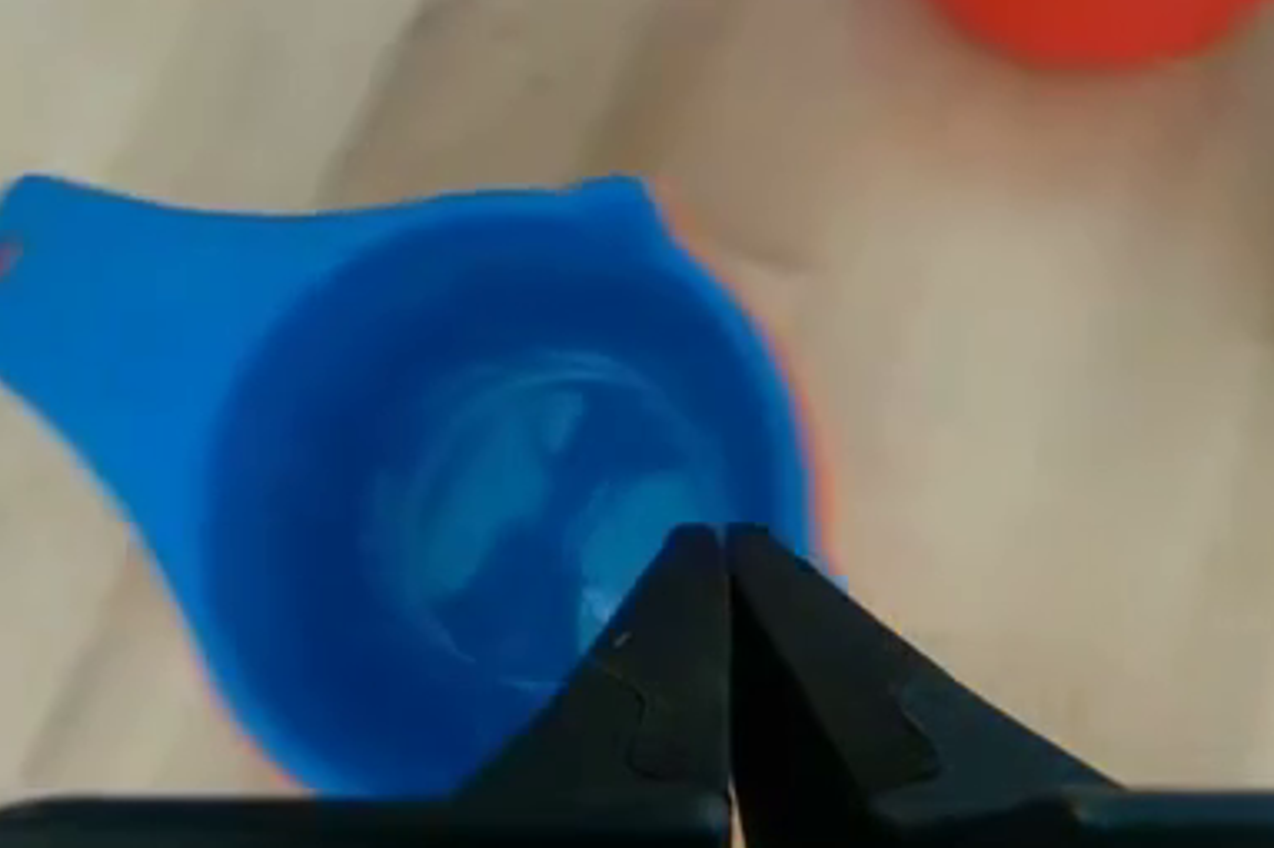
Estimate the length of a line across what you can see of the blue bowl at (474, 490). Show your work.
Real span ~ 7.7 cm
Edges: (158, 561), (646, 191)
Apparent span = sqrt((646 - 158)**2 + (561 - 191)**2) = 612 px
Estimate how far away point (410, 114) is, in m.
0.210
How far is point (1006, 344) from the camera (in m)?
0.184
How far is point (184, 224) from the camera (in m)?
0.150
